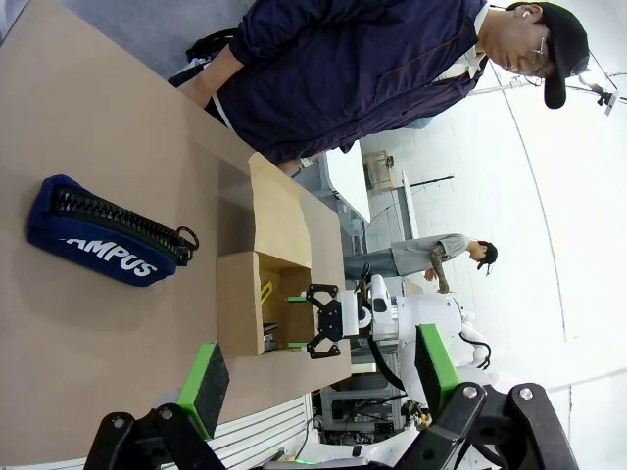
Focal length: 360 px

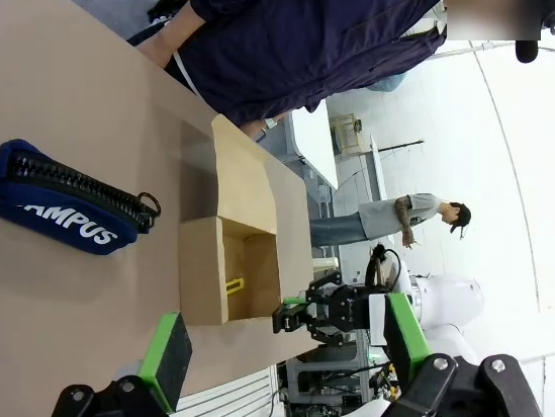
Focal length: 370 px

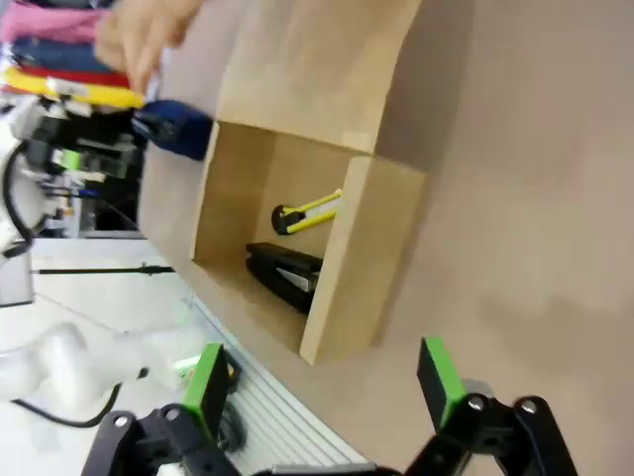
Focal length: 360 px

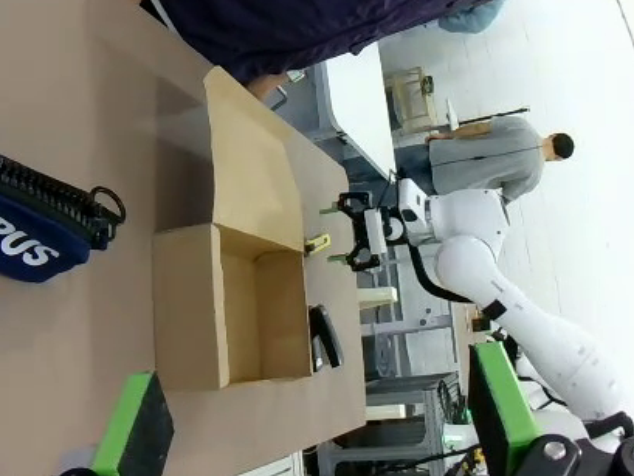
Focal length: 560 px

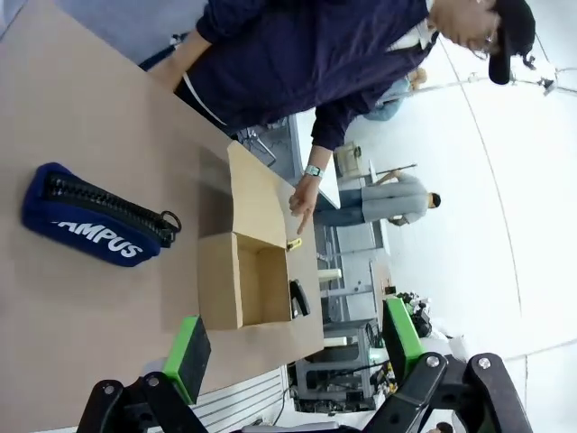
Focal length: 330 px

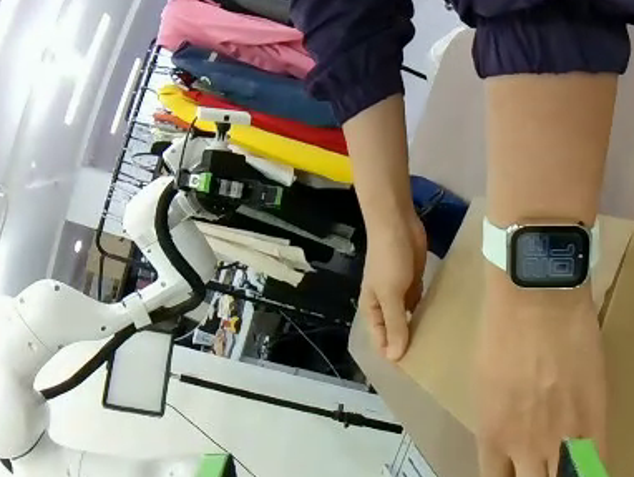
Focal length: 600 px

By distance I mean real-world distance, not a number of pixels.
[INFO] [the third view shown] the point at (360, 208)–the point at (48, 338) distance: 796 millimeters
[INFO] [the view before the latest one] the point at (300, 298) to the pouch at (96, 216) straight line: 739 millimeters
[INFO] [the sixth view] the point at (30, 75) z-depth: 3868 millimeters
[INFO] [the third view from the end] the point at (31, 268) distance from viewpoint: 435 millimeters
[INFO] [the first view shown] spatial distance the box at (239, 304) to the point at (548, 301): 3893 millimeters
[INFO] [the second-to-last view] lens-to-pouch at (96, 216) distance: 342 millimeters
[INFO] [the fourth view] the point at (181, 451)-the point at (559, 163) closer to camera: the point at (181, 451)
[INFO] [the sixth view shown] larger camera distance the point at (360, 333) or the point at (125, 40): the point at (125, 40)
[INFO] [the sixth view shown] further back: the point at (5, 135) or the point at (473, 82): the point at (5, 135)
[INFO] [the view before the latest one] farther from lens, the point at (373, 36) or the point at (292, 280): the point at (292, 280)
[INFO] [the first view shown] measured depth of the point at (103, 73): 431 millimeters
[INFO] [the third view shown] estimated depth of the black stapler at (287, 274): 415 millimeters
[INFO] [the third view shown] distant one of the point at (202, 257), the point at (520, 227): the point at (202, 257)
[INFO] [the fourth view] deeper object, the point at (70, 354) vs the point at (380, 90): the point at (380, 90)
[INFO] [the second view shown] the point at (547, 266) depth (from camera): 3153 millimeters
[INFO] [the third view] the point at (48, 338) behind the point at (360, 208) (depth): 386 millimeters
